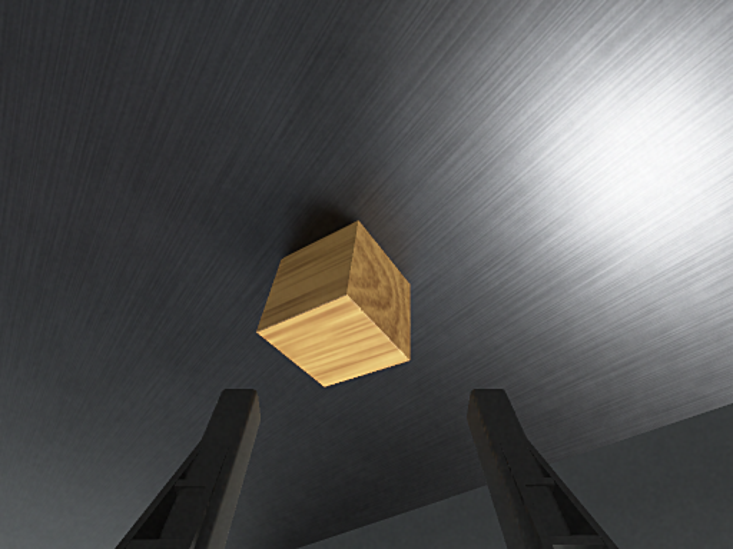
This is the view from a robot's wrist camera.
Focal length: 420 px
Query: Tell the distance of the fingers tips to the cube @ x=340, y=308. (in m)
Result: The cube @ x=340, y=308 is 0.03 m away.
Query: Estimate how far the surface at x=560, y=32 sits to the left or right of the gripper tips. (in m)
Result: For the surface at x=560, y=32: 0.05 m to the right.
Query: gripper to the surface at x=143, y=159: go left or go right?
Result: My answer: left.
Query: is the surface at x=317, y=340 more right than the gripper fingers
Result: No.
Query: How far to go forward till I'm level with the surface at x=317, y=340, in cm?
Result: 4 cm ahead.
